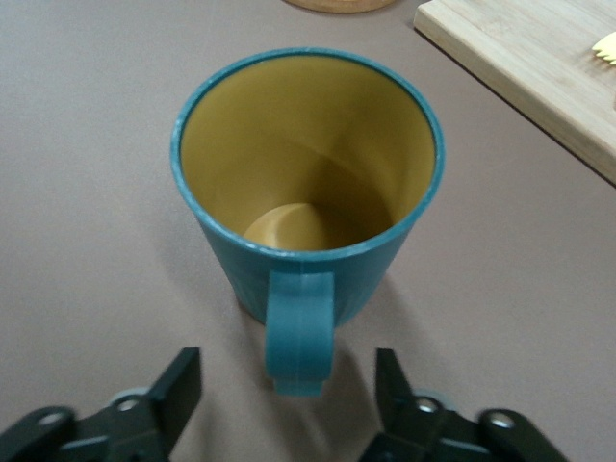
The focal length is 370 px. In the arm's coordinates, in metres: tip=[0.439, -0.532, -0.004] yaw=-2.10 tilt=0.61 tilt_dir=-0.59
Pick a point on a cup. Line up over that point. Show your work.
Cup: pixel (309, 149)
Going straight down, the gripper lands at: (287, 376)
Offset right in the picture ≈ 0.010 m
Offset up in the picture ≈ 0.090 m
Picture right, in the arm's axes = (cos(yaw), sin(yaw)) = (cos(-2.10), sin(-2.10)) = (-0.505, -0.863)
Picture up, in the arm's axes = (-sin(yaw), cos(yaw)) = (0.863, -0.505)
Move = offset right × picture right + offset up × picture up = 0.010 × (-0.505, -0.863) + 0.090 × (0.863, -0.505) = (0.073, -0.054) m
Target = tip + move = (0.439, -0.532) + (0.073, -0.054) = (0.512, -0.586) m
Length of the move = √(0.073² + (-0.054)²) = 0.091 m
Lined up before the move (within 0.02 m)? 0.091 ≥ 0.02, so no
